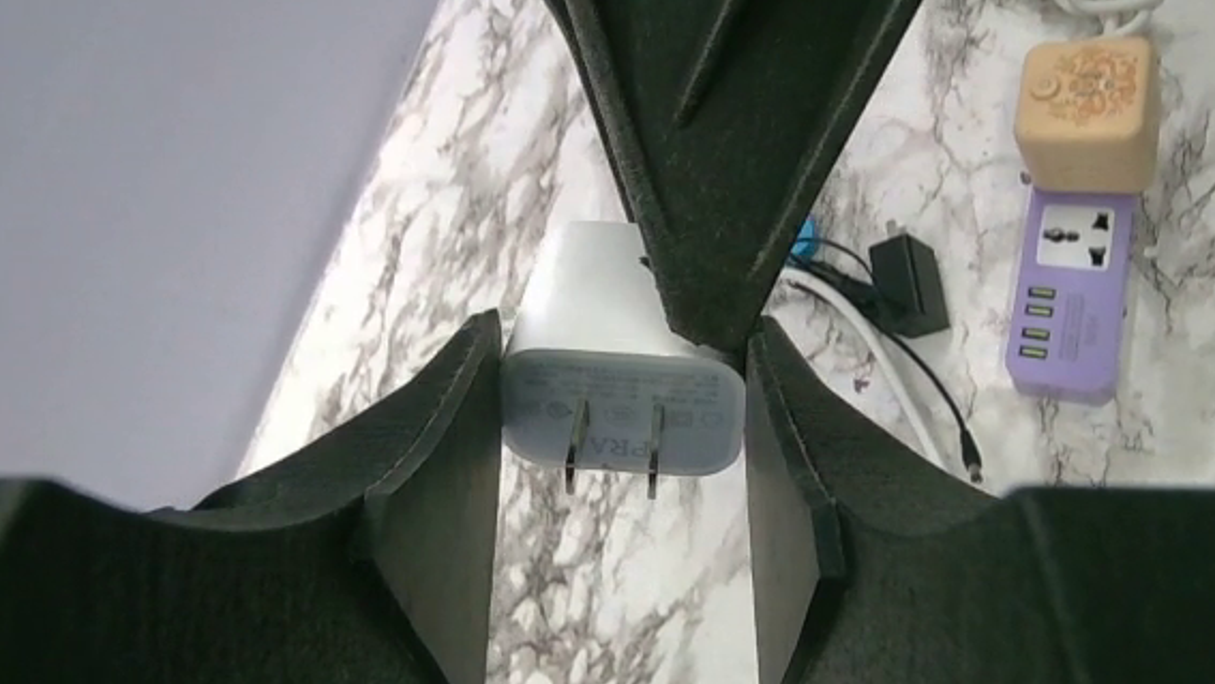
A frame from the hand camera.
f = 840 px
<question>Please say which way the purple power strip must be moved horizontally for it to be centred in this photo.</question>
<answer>left</answer>
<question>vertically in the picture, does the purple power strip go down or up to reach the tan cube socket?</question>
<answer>up</answer>
